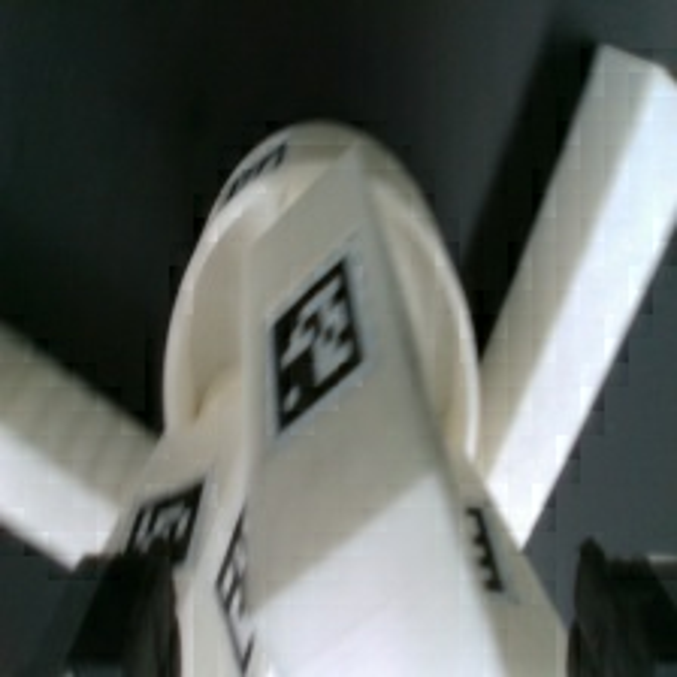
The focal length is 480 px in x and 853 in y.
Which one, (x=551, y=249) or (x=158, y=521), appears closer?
(x=158, y=521)

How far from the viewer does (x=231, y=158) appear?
16.5 cm

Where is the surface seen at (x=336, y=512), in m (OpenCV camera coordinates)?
(-0.001, 0.017, 0.080)

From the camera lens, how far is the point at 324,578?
0.256ft

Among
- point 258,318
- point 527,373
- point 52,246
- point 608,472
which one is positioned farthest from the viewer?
point 608,472

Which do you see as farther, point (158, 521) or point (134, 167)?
point (134, 167)

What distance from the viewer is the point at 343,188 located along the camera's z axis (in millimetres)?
116

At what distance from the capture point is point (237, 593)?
0.418 ft

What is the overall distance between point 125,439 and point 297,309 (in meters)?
0.107

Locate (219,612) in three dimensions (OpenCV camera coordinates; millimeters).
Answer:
(-31, 40, 121)

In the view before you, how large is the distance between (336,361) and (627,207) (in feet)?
0.317

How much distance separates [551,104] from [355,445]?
0.117 meters

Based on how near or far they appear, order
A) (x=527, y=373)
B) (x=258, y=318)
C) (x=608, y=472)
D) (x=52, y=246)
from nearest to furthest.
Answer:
(x=258, y=318), (x=527, y=373), (x=52, y=246), (x=608, y=472)

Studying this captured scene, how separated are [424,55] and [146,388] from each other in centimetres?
12.4

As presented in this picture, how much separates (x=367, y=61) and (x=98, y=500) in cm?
12.3

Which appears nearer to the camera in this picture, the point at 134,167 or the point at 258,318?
the point at 258,318

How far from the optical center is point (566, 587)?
0.210m

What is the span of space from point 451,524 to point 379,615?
1.5 centimetres

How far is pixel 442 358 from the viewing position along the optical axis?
0.168m

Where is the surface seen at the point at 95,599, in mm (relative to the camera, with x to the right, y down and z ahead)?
(-37, 22, 72)

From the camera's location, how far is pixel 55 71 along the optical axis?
0.157m

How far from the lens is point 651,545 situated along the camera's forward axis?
0.670ft

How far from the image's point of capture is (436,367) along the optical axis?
0.561 feet
